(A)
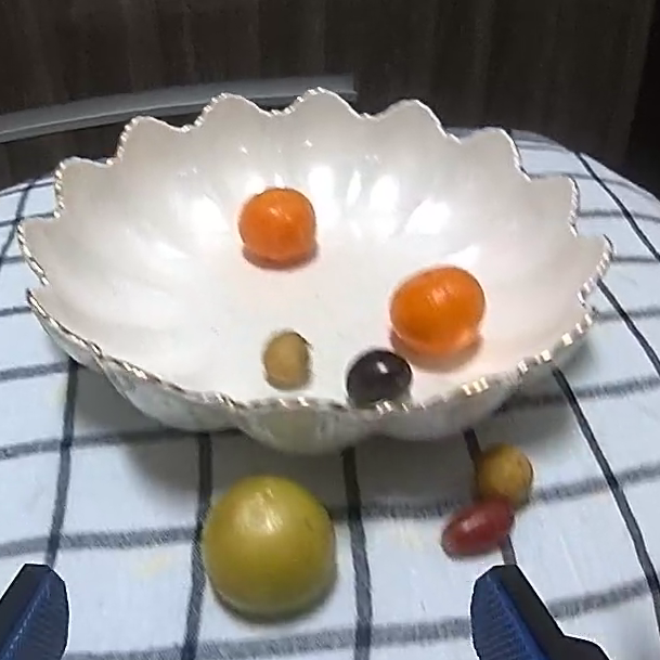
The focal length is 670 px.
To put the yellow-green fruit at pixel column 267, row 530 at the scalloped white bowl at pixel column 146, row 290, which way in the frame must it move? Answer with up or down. up
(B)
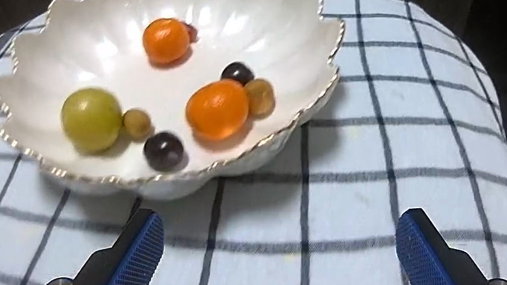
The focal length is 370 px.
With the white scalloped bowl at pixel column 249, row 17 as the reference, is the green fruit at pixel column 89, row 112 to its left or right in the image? left
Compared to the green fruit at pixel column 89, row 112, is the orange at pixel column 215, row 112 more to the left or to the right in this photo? right
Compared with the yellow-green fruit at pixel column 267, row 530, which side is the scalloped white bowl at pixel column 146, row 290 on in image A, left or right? left
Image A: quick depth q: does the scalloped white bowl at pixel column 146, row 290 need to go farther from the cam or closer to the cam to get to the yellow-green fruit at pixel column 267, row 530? closer
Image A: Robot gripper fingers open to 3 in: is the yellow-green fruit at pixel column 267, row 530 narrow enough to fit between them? yes
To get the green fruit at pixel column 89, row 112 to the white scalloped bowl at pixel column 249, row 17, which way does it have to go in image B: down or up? up
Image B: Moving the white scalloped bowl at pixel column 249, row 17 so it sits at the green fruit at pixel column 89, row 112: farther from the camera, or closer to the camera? closer
